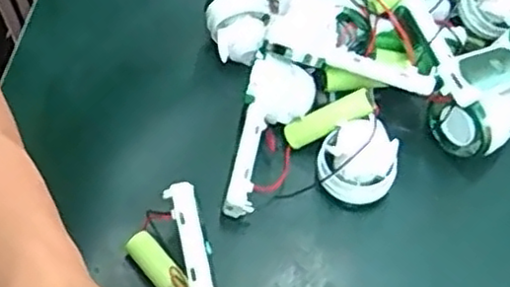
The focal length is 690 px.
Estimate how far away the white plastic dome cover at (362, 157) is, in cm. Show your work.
Edge pixels: (357, 119), (357, 209)
Actual size ≈ 4.7 cm
Apparent size = 209 − 119 = 90 px
Depth = focal length × actual size ÷ apparent size = 690 × 4.7 ÷ 90 = 36.0 cm
